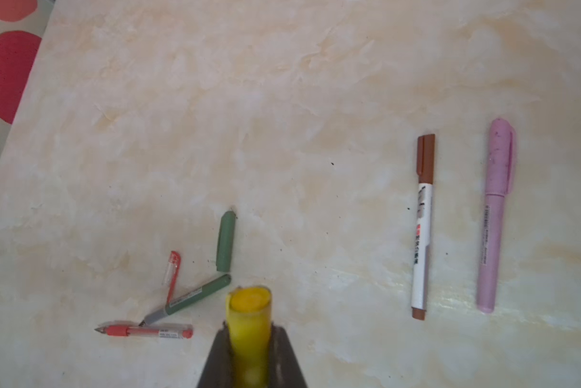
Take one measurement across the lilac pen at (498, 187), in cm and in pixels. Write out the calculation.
Real size ≈ 13.7 cm
Opposite edges: (489, 312), (504, 120)
Size in the image = √((504 − 489)² + (312 − 120)²) = 193 px
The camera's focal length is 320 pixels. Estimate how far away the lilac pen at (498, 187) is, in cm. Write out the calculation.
Depth = focal length × real size / size in the image = 320 × 13.7 / 193 = 22.7 cm
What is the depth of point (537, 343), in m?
0.22
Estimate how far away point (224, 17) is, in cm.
43.6
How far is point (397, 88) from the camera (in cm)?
30.9
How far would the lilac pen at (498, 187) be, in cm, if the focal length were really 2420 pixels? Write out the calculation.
Depth = focal length × real size / size in the image = 2420 × 13.7 / 193 = 171.8 cm
